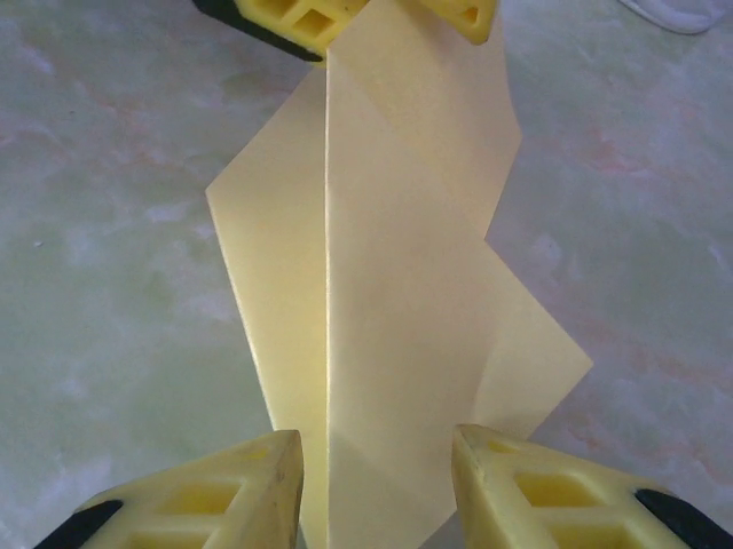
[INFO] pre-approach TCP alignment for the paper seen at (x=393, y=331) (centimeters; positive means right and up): [+0.4, +1.4]
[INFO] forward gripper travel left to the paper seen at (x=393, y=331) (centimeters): 2.4
